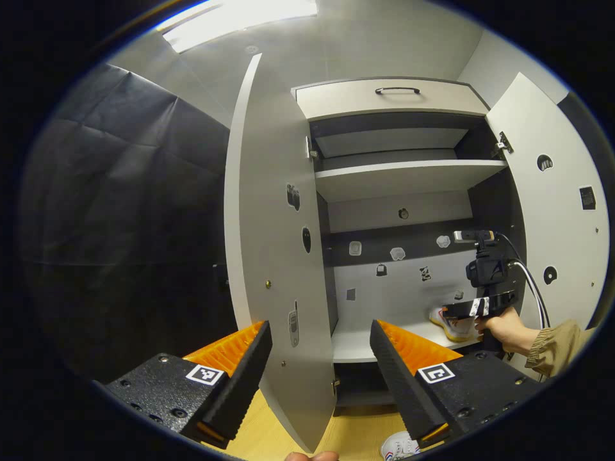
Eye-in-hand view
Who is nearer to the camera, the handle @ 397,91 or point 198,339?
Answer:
the handle @ 397,91
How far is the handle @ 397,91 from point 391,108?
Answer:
9.7 centimetres
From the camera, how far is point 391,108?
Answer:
41.1 centimetres
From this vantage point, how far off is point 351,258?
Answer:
67.5 centimetres
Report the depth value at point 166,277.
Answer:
62.7 centimetres
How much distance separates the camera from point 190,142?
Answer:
76.3 centimetres
